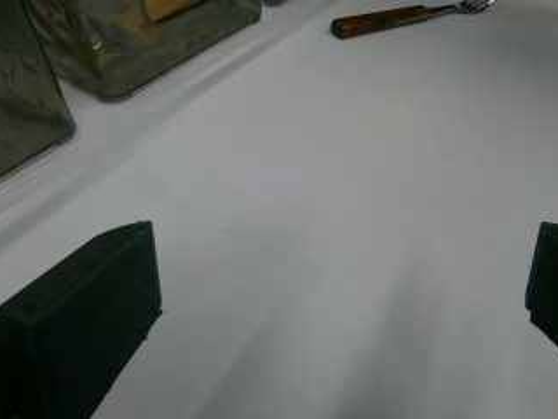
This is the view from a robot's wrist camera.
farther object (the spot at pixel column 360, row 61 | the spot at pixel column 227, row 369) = The spot at pixel column 360, row 61.
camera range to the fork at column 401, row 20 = 30.1 cm.
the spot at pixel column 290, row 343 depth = 13.1 cm.
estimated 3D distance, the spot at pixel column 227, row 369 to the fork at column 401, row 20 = 29.6 cm.
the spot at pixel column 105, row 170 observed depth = 18.0 cm.
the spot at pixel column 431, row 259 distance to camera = 15.6 cm.
